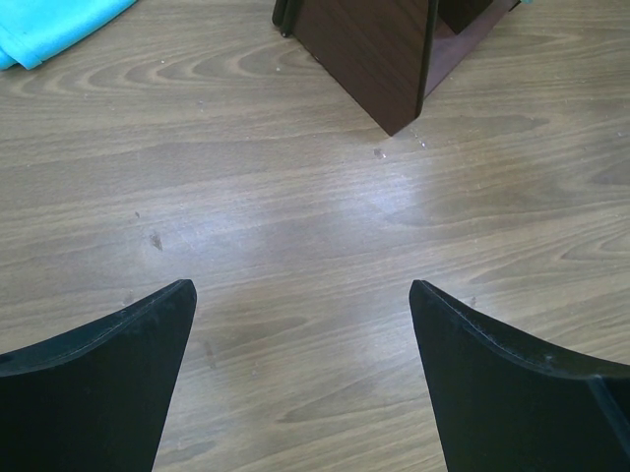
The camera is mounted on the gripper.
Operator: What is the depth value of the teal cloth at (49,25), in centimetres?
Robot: The teal cloth at (49,25) sits about 27.2 cm away.
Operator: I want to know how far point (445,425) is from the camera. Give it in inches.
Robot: Looks like 4.4 in.
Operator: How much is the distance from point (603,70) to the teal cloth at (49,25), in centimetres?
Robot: roughly 49.1 cm
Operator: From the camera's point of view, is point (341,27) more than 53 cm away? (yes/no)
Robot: No
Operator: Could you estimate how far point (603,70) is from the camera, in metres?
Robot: The camera is 0.383 m from point (603,70).
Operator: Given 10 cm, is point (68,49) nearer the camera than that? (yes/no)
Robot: No
